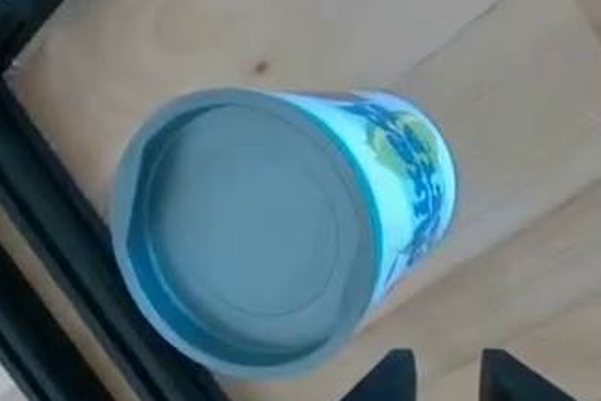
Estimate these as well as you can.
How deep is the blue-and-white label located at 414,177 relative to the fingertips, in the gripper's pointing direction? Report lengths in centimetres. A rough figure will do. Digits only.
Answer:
6
